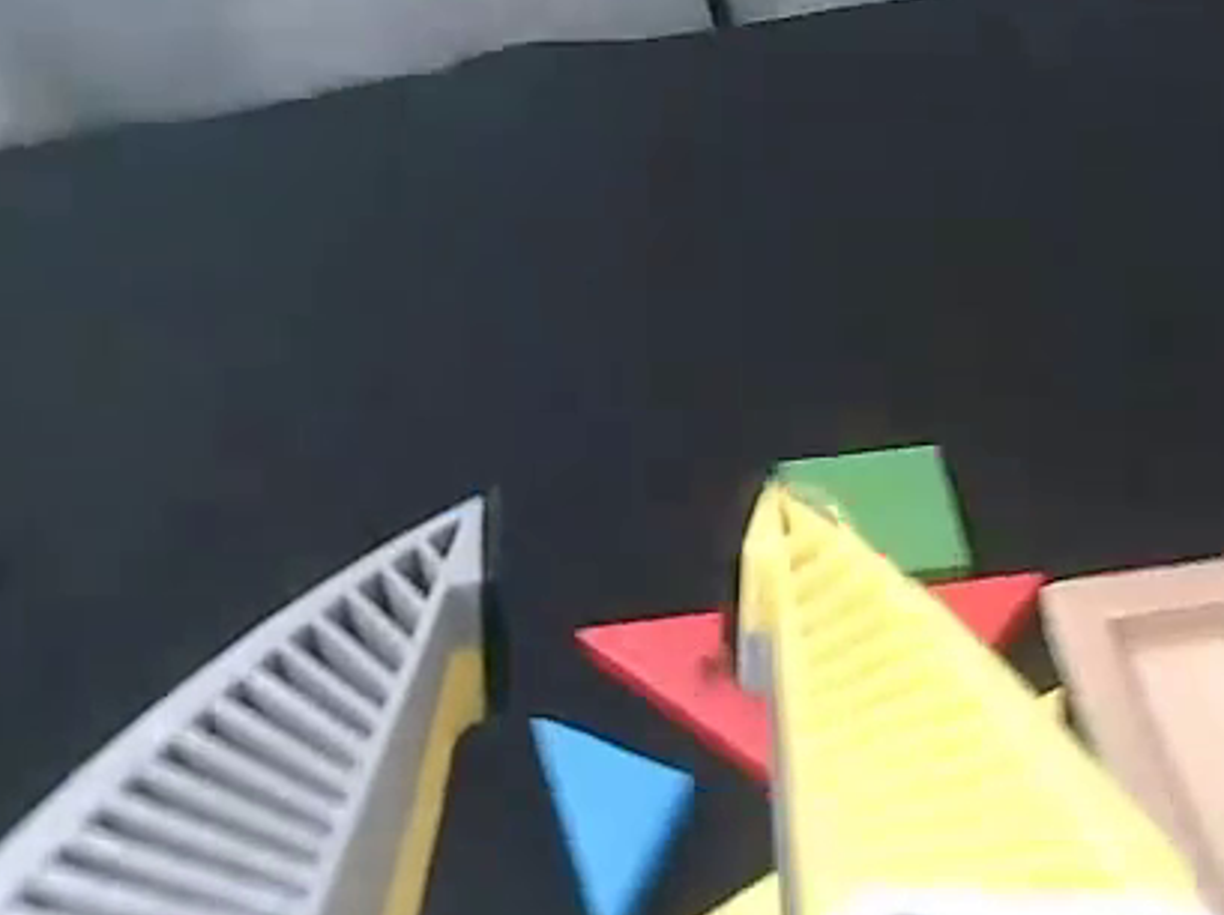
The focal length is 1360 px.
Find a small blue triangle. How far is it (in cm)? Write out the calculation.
Pixel: (603, 805)
Opposite edges: (563, 838), (689, 799)
Span in pixels = sqrt((689 - 563)^2 + (838 - 799)^2) = 132 px
Real span: about 2.4 cm
Distance = focal length * real span / span in pixels = 1360 * 2.4 / 132 = 24.7 cm
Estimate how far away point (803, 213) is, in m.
0.39
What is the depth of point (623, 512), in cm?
31.6
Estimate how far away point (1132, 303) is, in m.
0.34
